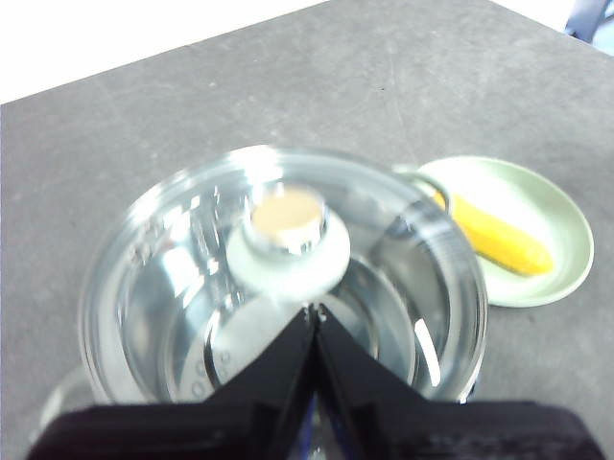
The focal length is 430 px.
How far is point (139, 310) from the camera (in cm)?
28.1
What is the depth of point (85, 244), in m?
0.471
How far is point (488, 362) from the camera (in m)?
0.382
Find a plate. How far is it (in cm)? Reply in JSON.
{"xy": [504, 189], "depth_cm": 50.8}
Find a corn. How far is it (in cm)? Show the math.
Pixel: (495, 240)
Endpoints: (488, 258), (507, 223)
Apparent size = sqrt((507 - 488)**2 + (258 - 223)**2) = 40 px
Real size ~ 4.0 cm
Distance = focal length * real size / apparent size = 430 * 4.0 / 40 = 43.0 cm
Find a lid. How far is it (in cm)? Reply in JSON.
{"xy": [179, 306], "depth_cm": 30.8}
